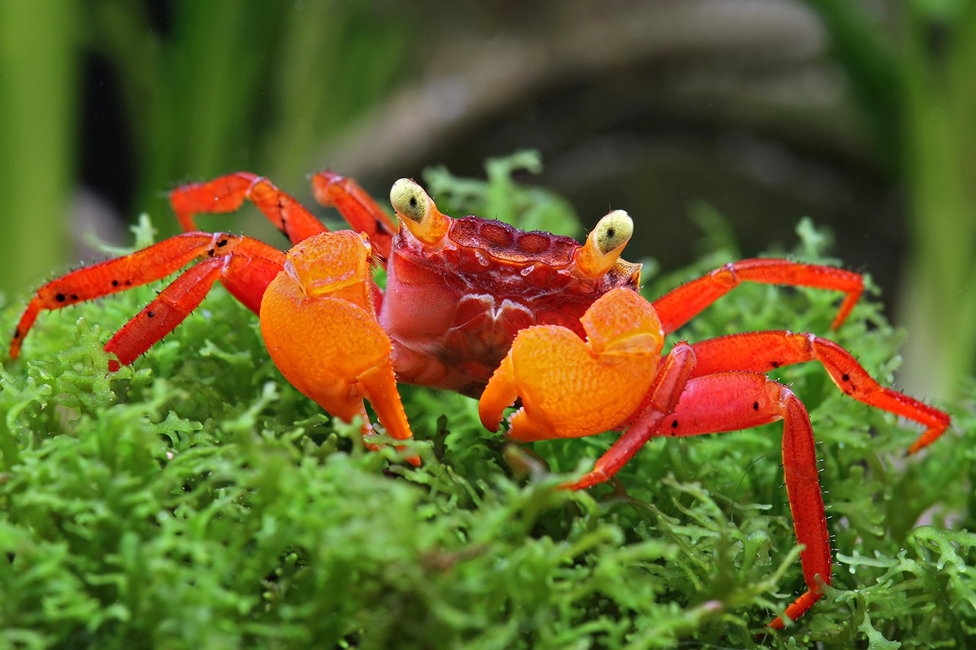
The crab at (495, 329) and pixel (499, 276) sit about 0.4 cm from each other.
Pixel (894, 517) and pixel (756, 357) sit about 1.8 cm from each other.
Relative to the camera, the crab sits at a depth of 8.5 cm.
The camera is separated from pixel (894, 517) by 9.2 cm.
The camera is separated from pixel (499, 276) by 8.4 cm.
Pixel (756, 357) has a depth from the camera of 8.7 cm.
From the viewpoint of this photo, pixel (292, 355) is 7.5 cm away.
